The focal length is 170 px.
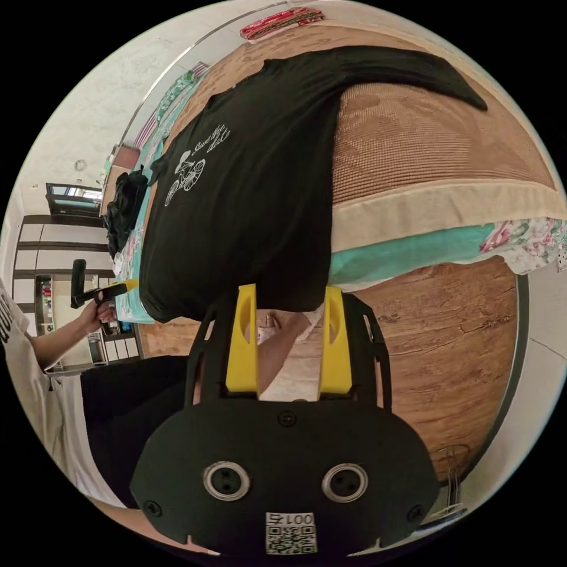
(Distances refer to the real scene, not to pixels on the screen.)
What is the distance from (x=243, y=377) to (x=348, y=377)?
45 mm

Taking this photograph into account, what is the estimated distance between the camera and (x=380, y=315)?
1.719 ft

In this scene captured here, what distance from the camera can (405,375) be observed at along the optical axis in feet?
1.55

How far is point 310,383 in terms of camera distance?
67.1cm

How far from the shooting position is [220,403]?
47 millimetres

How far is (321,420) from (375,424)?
0.02 metres

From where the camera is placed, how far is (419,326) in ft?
1.49

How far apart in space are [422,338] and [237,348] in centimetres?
64.3

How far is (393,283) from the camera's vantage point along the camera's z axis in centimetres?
50.3

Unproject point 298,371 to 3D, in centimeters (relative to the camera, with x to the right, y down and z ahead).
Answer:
(6.2, 37.3, 69.8)

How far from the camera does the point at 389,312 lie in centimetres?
50.9

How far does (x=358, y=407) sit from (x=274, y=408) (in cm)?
2.9

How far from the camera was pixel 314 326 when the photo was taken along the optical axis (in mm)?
643

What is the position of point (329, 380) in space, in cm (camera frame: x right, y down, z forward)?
(1.9, 3.8, 6.2)

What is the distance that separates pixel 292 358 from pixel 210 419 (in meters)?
0.72

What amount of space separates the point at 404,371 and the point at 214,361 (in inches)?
26.88

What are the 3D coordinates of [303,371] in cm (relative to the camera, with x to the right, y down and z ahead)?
(8.5, 36.7, 68.6)

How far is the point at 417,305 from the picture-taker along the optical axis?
0.46m
